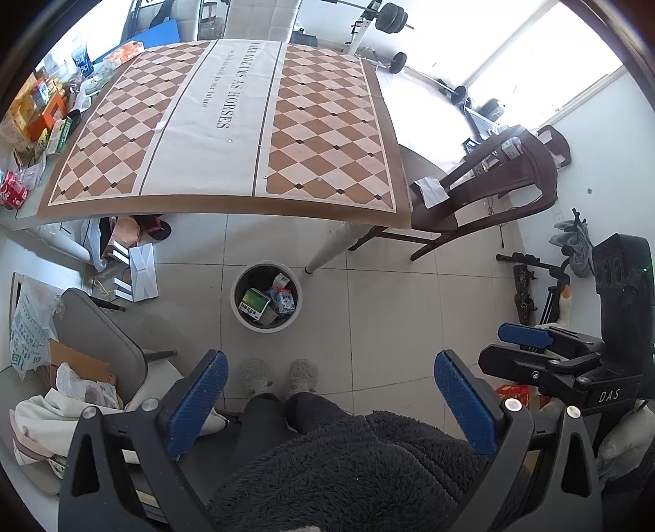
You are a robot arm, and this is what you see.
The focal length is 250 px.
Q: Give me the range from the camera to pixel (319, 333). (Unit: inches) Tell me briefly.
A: It's 44.0 inches away.
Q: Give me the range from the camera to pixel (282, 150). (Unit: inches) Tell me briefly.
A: It's 17.9 inches away.
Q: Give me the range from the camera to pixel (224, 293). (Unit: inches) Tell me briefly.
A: It's 40.4 inches away.
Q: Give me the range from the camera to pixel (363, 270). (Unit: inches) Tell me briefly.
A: It's 49.4 inches away.
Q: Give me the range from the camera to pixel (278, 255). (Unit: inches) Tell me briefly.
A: It's 44.9 inches away.
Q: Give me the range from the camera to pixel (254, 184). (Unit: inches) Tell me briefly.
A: It's 16.5 inches away.
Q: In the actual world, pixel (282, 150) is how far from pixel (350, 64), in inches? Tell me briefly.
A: Estimated: 20.5 inches.
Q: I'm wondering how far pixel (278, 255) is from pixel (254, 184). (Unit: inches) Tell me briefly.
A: About 28.8 inches.
